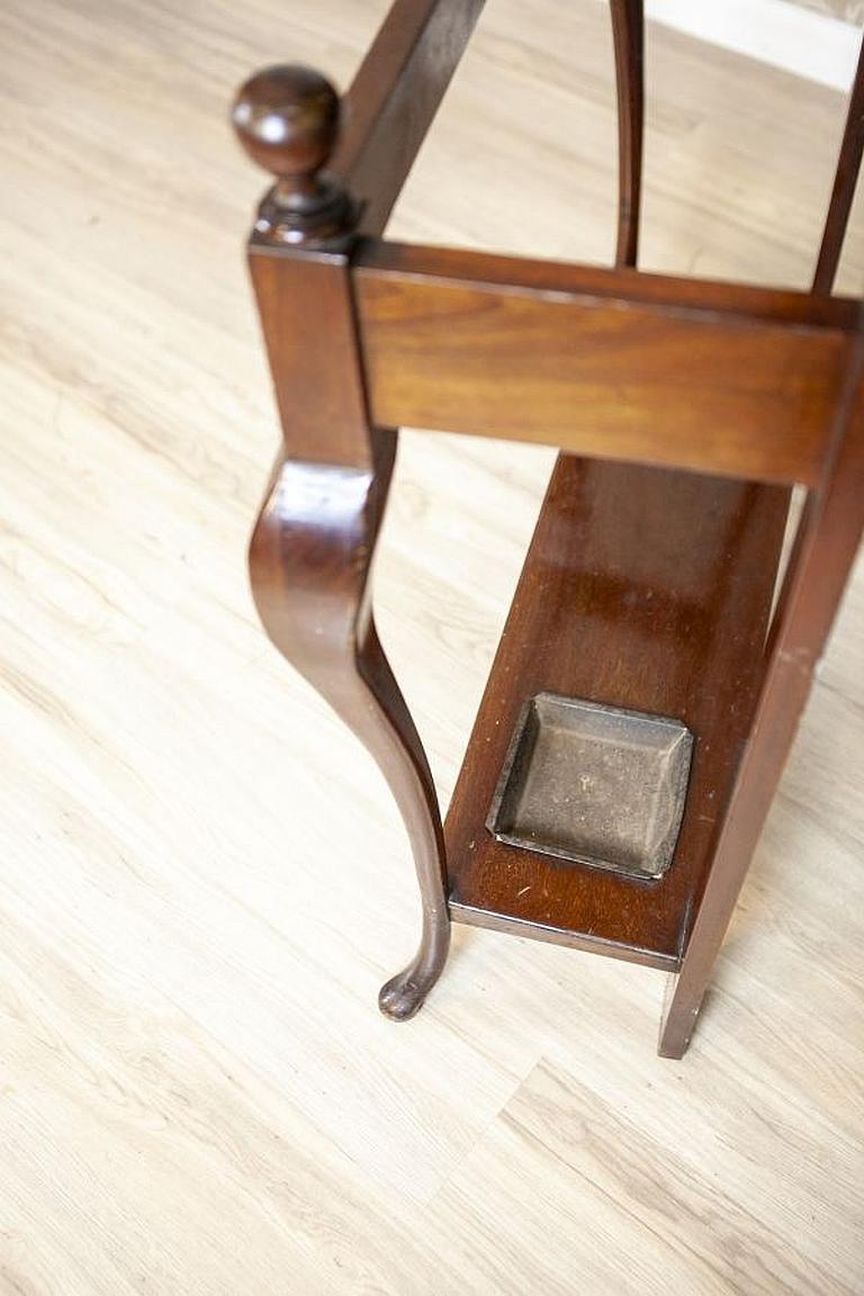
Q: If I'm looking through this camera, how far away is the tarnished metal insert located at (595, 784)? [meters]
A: 1.545
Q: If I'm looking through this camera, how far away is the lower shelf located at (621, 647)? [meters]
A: 1.587
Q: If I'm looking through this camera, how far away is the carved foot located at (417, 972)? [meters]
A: 1.633
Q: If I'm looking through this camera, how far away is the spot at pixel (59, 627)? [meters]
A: 1.933
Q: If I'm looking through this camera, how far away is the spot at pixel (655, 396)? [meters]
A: 1.081
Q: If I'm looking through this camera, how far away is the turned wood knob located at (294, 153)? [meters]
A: 1.005
